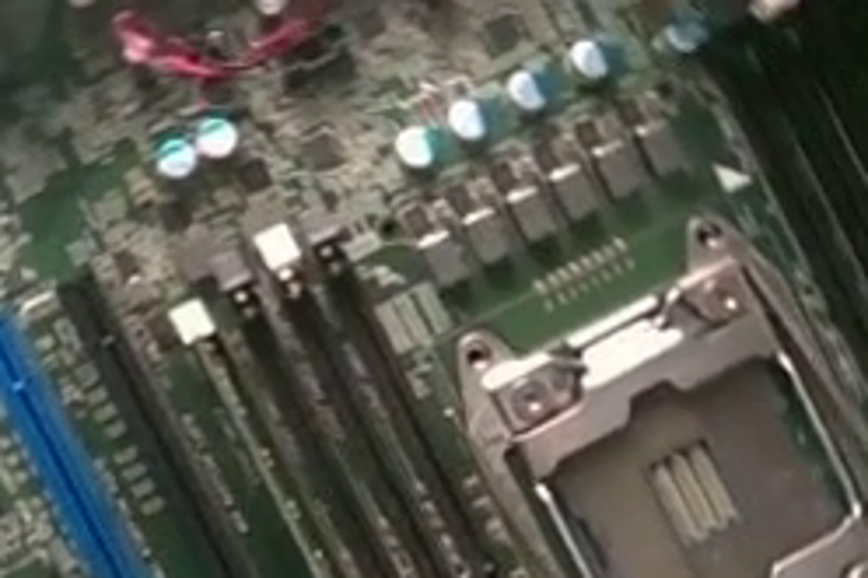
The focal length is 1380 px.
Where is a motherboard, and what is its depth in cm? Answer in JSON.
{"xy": [540, 418], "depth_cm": 28.9}
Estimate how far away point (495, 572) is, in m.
0.289
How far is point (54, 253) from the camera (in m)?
0.291
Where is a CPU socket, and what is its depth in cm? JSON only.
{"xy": [680, 453], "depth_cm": 29.6}
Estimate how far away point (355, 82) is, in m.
0.293
